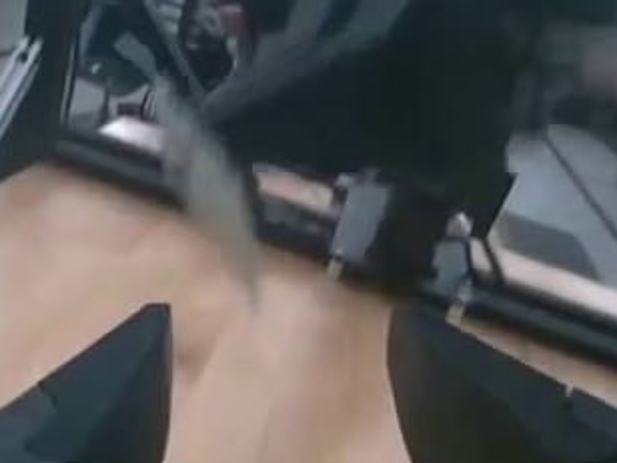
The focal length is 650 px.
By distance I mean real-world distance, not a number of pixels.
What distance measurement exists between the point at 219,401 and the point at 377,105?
0.874 ft

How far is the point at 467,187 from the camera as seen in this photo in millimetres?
175

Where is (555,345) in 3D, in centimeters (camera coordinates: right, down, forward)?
(21.0, 9.8, 58.8)

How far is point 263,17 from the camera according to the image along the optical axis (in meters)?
0.243

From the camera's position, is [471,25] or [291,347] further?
[291,347]

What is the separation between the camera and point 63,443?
58 mm

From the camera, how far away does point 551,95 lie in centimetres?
16.4

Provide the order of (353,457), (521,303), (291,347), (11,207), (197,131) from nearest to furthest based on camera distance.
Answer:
(197,131)
(353,457)
(291,347)
(11,207)
(521,303)

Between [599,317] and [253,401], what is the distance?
0.388 meters

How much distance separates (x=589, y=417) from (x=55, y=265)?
17.16 inches

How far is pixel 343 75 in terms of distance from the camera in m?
0.158

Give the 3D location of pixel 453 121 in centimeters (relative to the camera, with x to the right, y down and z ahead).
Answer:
(3.5, -2.7, 16.9)

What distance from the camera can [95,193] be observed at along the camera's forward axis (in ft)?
1.880

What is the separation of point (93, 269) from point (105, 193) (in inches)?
5.32

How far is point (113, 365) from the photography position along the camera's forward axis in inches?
2.99

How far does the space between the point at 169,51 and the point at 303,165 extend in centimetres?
42.7

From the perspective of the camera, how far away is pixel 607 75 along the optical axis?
156mm

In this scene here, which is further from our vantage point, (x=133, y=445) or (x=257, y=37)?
(x=257, y=37)

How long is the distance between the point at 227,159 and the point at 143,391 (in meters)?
0.084

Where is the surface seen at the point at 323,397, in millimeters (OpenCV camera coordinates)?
(8, 107, 422)

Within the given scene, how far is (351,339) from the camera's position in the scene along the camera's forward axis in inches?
19.52

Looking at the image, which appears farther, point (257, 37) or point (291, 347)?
point (291, 347)

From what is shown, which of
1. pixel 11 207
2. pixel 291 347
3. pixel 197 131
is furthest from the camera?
pixel 11 207
